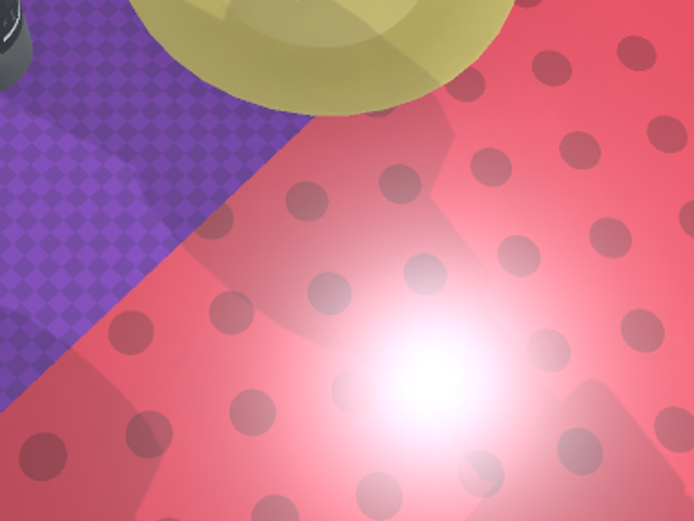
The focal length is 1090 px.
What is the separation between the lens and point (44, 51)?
0.669 metres

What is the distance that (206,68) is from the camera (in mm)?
657

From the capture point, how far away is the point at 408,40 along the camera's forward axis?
0.692 meters

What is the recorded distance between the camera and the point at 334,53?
2.252 feet

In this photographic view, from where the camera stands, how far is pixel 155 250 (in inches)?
25.16

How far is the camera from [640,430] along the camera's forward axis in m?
0.643

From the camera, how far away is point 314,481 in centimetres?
61.1

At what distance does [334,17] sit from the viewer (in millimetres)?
696

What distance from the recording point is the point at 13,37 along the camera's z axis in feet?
2.034
